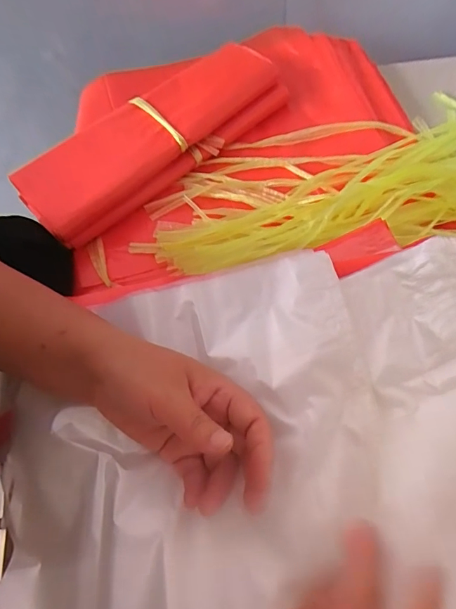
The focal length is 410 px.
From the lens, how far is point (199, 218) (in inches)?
20.16

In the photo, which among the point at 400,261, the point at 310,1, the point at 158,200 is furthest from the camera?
the point at 310,1

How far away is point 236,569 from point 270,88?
1.842ft

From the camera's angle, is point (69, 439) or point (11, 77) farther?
point (11, 77)

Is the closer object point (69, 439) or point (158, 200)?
point (69, 439)

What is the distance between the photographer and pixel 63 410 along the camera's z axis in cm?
34.1

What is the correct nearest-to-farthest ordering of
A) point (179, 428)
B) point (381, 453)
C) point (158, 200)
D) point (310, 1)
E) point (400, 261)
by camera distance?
point (179, 428) < point (381, 453) < point (400, 261) < point (158, 200) < point (310, 1)

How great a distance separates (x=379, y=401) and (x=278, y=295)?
0.113 metres

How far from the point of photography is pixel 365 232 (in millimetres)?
393

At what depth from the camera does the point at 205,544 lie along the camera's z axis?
27.1 centimetres

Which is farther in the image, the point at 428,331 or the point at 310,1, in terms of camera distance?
the point at 310,1

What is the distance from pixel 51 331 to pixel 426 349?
27.5 centimetres

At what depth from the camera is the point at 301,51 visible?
24.73 inches

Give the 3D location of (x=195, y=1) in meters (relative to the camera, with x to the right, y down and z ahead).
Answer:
(-0.058, -0.535, 0.760)

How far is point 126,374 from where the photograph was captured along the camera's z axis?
27.7 cm

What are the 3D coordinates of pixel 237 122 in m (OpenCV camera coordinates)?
(0.013, -0.243, 0.565)

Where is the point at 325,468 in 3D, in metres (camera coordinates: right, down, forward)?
(0.068, 0.114, 0.282)

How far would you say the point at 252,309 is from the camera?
345 mm

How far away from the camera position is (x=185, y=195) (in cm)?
51.8

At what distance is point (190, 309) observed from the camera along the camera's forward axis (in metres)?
0.346

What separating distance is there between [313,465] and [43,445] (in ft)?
0.712

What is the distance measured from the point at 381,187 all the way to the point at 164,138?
0.267 m

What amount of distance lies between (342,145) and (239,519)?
44.6cm
